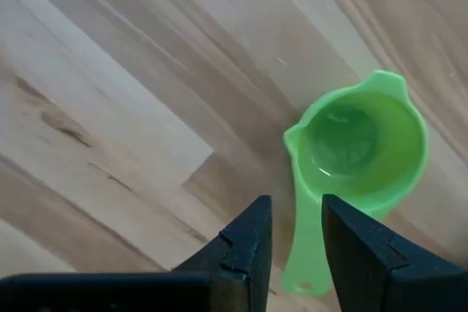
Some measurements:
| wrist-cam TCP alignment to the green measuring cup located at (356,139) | Right: 39 millimetres, up: 1 millimetre. |
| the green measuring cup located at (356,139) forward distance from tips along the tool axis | 75 millimetres. |
